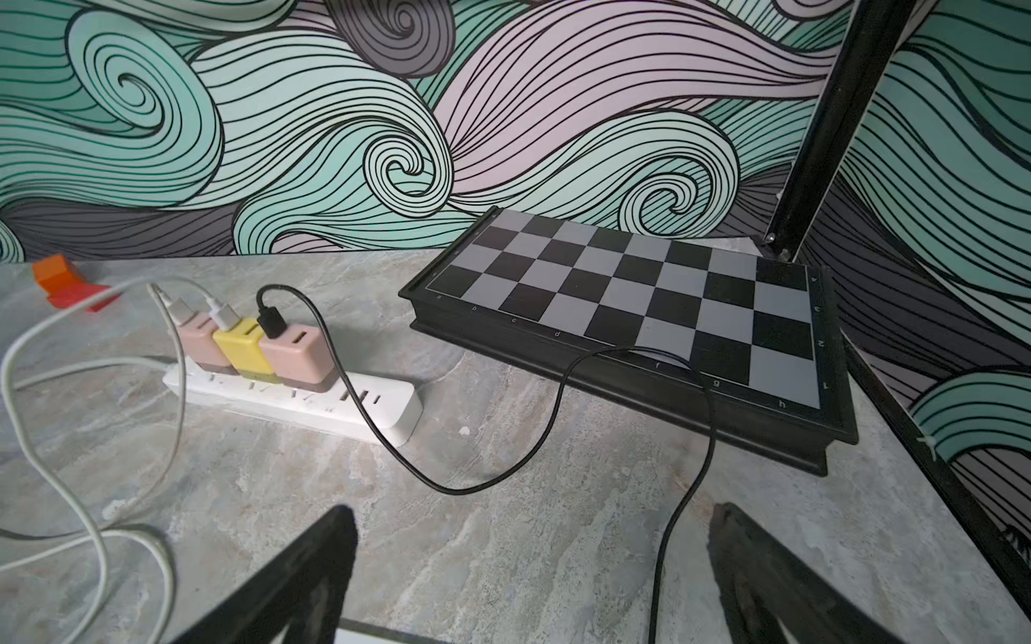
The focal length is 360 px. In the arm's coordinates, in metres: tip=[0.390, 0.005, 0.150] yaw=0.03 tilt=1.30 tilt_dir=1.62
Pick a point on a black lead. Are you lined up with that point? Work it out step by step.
Black lead: at (458, 491)
Going straight down, the gripper lands at: (549, 636)
Gap right in the image ≈ -0.059 m
Gap up in the image ≈ 0.072 m
Image right, in the arm's axes = (cos(yaw), sin(yaw)) = (cos(0.03), sin(0.03)) = (1.000, 0.030)
Image up, in the arm's axes = (-sin(yaw), cos(yaw)) = (-0.030, 1.000)
Move = gap right · image right + gap up · image up = -0.059 · (1.000, 0.030) + 0.072 · (-0.030, 1.000) = (-0.061, 0.070) m
Goal = tip + move = (0.390, 0.005) + (-0.061, 0.070) = (0.329, 0.075) m
Length of the move = √((-0.061)² + 0.070²) = 0.093 m
Lined up (within 0.02 m)? 0.093 ≥ 0.02, so no
